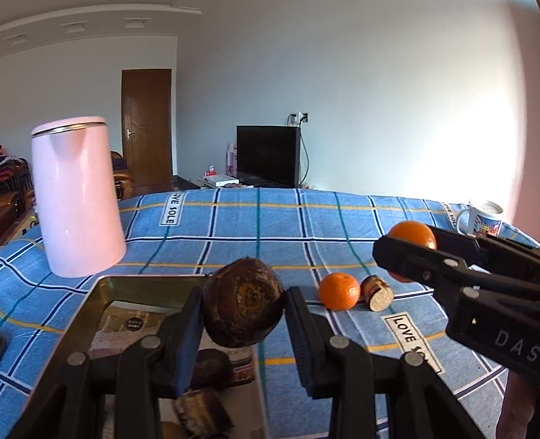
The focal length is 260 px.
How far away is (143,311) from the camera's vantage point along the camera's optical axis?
230 millimetres

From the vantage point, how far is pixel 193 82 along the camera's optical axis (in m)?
3.207

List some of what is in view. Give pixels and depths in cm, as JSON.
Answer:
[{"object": "small brown cut fruit", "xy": [377, 299], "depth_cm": 25.8}, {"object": "metal tray", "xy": [102, 290], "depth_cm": 21.2}, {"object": "dark brown fruit", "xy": [241, 303], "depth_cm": 10.3}, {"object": "pink kettle", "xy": [77, 199], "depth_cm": 25.9}]

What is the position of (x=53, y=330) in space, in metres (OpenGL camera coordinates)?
(-0.220, -0.113, -0.170)

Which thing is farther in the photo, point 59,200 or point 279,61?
point 279,61

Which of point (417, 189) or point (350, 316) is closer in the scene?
point (350, 316)

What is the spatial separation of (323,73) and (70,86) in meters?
3.753

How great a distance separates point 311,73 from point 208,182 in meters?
1.341

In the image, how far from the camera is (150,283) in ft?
0.753

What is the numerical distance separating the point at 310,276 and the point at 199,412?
0.236 metres

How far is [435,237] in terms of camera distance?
0.142 meters

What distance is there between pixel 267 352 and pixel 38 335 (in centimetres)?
23.9

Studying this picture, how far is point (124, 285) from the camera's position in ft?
0.740

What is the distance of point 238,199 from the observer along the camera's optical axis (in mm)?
472

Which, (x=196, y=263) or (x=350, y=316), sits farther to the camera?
(x=196, y=263)

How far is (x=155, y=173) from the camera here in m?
4.141

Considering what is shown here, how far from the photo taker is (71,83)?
8.644 ft

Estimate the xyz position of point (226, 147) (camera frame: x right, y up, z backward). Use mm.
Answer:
(-474, 817, -2760)
